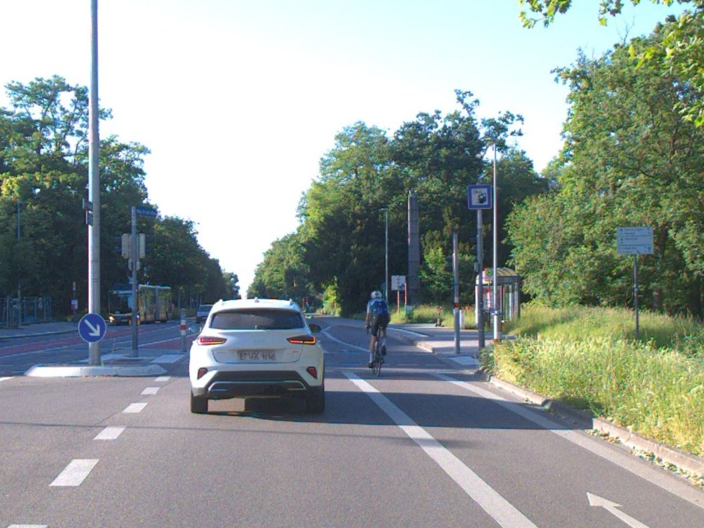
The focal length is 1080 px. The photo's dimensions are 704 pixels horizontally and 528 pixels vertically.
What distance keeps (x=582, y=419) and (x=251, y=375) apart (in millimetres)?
4225

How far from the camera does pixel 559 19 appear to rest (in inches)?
496

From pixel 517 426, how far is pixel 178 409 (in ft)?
15.1

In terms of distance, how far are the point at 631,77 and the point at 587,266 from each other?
10.9 m

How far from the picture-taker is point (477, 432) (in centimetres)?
1224

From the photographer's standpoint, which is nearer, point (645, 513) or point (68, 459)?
point (645, 513)

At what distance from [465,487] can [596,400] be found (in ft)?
20.3

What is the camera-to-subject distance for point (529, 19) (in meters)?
12.5

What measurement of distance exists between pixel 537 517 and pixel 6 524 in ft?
12.0

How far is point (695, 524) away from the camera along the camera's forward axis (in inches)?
300

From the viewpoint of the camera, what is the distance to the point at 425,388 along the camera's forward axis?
17816mm

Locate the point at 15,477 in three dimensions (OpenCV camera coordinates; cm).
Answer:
(-284, 172, 889)

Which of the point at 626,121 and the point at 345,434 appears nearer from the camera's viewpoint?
the point at 345,434

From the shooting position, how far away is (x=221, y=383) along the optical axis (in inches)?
522

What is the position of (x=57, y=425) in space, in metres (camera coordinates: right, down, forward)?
(-3.56, 1.86, 12.75)

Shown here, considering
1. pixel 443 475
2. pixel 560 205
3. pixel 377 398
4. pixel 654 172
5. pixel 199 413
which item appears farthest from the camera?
pixel 560 205

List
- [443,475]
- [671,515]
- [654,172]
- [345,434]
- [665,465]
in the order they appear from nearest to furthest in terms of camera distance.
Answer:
[671,515] < [443,475] < [665,465] < [345,434] < [654,172]

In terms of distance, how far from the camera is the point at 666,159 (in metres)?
64.3

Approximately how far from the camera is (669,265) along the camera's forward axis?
2523 inches

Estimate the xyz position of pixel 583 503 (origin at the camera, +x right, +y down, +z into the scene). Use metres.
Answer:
(1.76, 1.73, 8.31)

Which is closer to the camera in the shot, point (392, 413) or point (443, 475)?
point (443, 475)

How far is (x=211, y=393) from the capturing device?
521 inches

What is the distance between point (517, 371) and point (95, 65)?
10820mm
